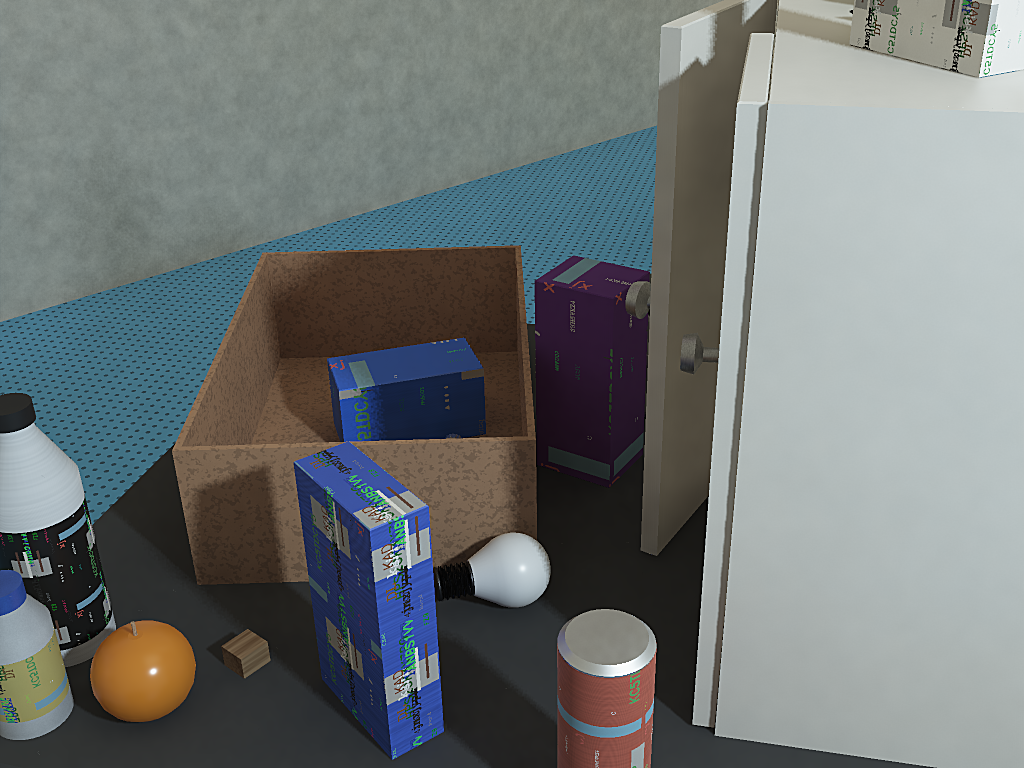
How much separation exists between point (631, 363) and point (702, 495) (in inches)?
4.88

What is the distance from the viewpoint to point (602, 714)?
0.603m

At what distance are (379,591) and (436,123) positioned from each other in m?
3.678

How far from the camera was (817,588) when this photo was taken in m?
0.657

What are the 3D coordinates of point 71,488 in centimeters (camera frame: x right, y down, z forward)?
(-29.0, 6.9, 75.4)

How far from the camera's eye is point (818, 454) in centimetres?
61.7

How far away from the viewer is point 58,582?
0.765m

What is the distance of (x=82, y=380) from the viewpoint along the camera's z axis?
2.996 m

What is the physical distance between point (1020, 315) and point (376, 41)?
11.719 ft

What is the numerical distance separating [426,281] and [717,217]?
0.413 metres

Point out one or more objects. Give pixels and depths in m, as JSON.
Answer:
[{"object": "bottle", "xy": [50, 532], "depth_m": 0.748}, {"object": "block", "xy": [246, 653], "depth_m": 0.779}]

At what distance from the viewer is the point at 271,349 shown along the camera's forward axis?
1.155 meters

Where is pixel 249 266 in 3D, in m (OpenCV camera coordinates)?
(-0.841, -0.376, 3.665)

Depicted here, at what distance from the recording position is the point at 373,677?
2.285 ft

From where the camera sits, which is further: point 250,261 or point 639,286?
point 250,261

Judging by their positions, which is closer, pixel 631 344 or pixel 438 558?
pixel 438 558

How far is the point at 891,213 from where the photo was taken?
0.547 metres

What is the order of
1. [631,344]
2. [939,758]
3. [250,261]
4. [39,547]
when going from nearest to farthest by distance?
[939,758] < [39,547] < [631,344] < [250,261]
